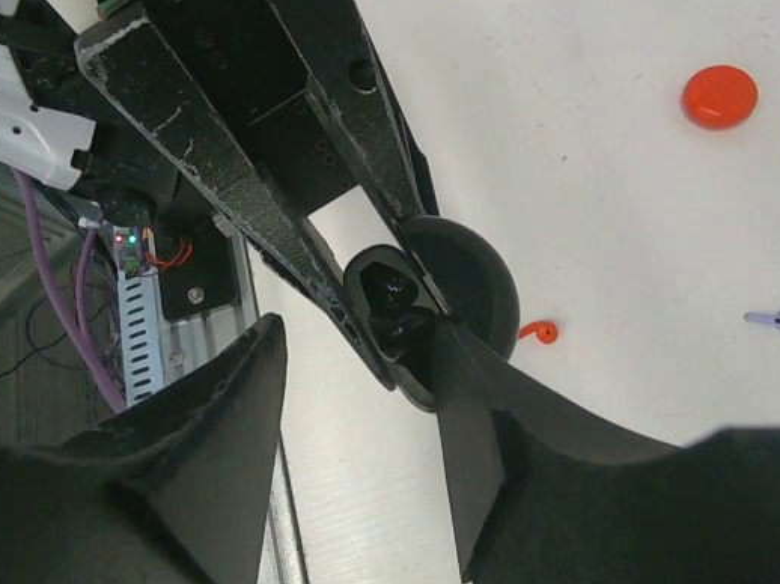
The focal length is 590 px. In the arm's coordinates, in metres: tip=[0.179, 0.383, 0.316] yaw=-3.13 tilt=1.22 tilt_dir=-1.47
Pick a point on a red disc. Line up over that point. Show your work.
Red disc: pixel (719, 100)
Spot straight below the gripper: (369, 332)
Offset right in the picture ~ 0.202 m
Offset up in the picture ~ 0.216 m
Picture right, in the arm's axes = (cos(yaw), sin(yaw)) = (cos(-3.13), sin(-3.13)) = (-1.000, -0.012)
Picture up, in the arm's axes = (-sin(yaw), cos(yaw)) = (0.012, -1.000)
Move = offset right * picture right + offset up * picture up = 0.202 * (-1.000, -0.012) + 0.216 * (0.012, -1.000) = (-0.199, -0.218) m
New position = tip + move = (0.179, 0.383) + (-0.199, -0.218) = (-0.020, 0.165) m
Length of the move = sqrt((-0.199)**2 + (-0.218)**2) = 0.295 m
Lined up to begin with (within 0.02 m)? 0.295 >= 0.02, so no
